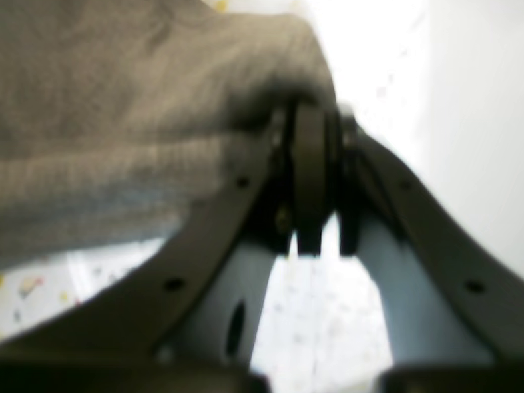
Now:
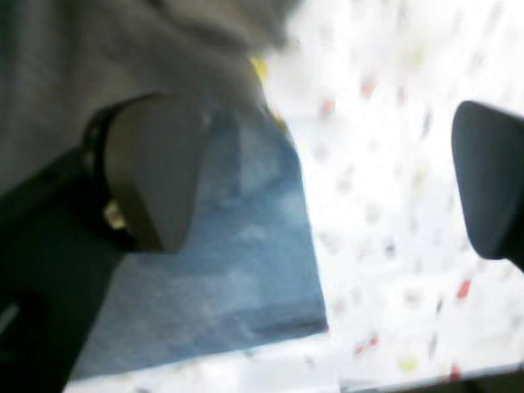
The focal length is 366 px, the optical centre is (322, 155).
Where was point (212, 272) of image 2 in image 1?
hidden
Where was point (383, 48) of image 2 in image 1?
hidden
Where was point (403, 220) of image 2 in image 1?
[291, 271]
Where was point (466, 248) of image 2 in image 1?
[341, 284]
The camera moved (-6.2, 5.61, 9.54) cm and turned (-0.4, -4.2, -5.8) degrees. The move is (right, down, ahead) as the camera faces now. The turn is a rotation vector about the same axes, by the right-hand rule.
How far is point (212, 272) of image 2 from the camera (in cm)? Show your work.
In image 1: hidden, so can't triangulate
Depth by eye ≈ 20.5 cm
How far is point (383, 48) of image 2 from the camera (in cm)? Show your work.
In image 1: hidden, so can't triangulate
Depth by eye ≈ 18.9 cm
